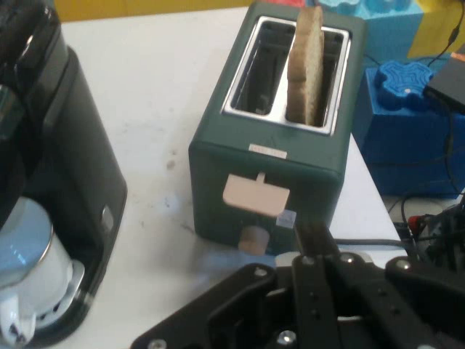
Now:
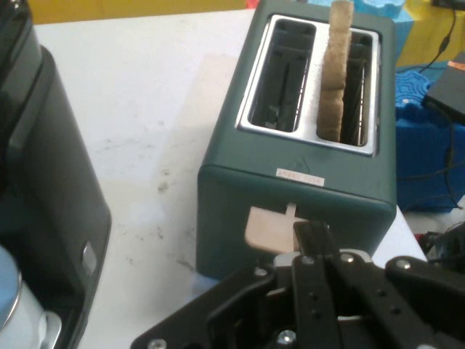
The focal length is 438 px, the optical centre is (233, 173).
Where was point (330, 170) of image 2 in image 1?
[293, 146]
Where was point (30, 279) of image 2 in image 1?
[60, 232]
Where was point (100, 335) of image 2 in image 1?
[116, 281]
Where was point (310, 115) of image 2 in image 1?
[280, 101]
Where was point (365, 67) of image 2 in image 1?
[336, 62]
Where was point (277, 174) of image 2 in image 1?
[250, 148]
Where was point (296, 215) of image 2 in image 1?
[265, 182]
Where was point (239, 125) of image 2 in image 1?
[223, 110]
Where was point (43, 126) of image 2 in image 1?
[70, 110]
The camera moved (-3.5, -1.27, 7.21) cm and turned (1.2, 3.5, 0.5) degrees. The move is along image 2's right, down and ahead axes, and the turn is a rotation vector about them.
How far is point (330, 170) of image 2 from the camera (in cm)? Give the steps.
Same point in image 1: (293, 146)
Lens distortion: small
Without the rotation = (293, 146) rotated by (-1.2, -3.5, -0.5) degrees = (266, 155)
Parallax in x = 266 - 330 = -64 px
Pixels from centre = 266 - 233 = 33 px
Depth = (focal length · move right - pixels from centre · move ahead) / parallax = (438 · (-3.5) - 33 · 7.21) / (-64) = (-1533 - 237.93) / (-64) = -1770.93 / (-64) = 27.7 cm
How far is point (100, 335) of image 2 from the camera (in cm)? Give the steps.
Same point in image 1: (116, 281)
Lens distortion: small
Without the rotation = (116, 281) rotated by (-1.2, -3.5, -0.5) degrees = (87, 294)
Parallax in y = 294 - 335 = -41 px
Pixels from centre = 294 - 173 = 121 px
Depth = (focal length · move down - pixels from centre · move ahead) / parallax = (438 · (-1.27) - 121 · 7.21) / (-41) = (-556.26 - 872.41) / (-41) = -1428.67 / (-41) = 34.8 cm
